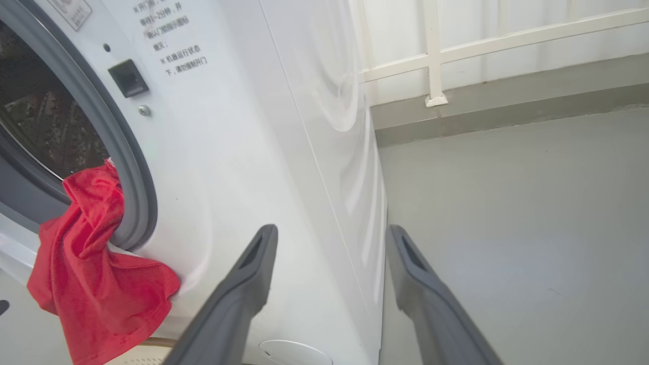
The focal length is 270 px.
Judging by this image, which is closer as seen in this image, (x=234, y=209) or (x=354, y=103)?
(x=234, y=209)

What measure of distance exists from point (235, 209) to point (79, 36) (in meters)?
0.143

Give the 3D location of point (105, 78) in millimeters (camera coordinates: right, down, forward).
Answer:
(-142, -68, 172)

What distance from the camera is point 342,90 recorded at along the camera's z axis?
0.320 m

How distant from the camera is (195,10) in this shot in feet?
0.398

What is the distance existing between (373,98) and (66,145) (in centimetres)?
77.9

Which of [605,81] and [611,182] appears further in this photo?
[605,81]

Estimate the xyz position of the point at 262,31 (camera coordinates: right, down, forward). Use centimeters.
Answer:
(-3.5, -8.5, 15.3)

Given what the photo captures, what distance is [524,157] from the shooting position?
2.043 feet

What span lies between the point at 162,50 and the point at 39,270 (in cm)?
30.4

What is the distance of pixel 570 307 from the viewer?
0.359 meters

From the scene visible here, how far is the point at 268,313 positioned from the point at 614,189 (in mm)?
640

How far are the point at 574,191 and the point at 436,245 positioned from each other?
286mm

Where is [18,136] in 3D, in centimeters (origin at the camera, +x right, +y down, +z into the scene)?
(-41.0, -6.1, 34.0)

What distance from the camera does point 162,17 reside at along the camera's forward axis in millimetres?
126

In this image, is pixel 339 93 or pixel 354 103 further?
pixel 354 103

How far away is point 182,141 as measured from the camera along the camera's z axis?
0.586 feet

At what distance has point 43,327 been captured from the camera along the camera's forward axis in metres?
0.609

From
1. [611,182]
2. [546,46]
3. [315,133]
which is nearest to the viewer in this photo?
[315,133]

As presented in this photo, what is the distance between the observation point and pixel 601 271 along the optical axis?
382 mm

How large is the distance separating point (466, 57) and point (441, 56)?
0.214 feet

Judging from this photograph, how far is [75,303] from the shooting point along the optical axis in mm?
273

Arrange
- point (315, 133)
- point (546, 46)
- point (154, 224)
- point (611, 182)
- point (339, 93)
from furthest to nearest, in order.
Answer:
point (546, 46) > point (611, 182) > point (339, 93) > point (154, 224) > point (315, 133)
